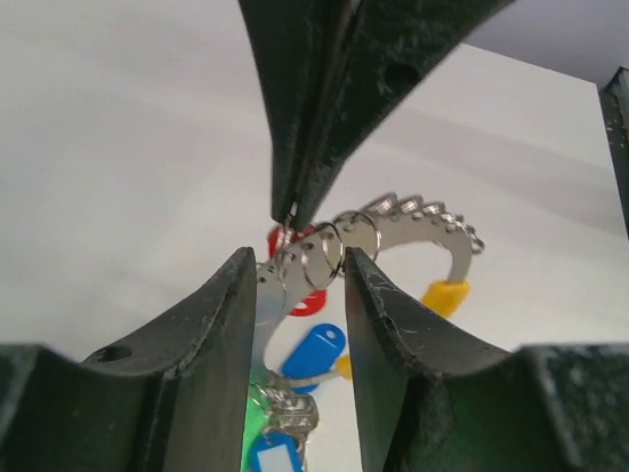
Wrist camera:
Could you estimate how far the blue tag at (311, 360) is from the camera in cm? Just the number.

28

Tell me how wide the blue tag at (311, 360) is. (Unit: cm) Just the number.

2

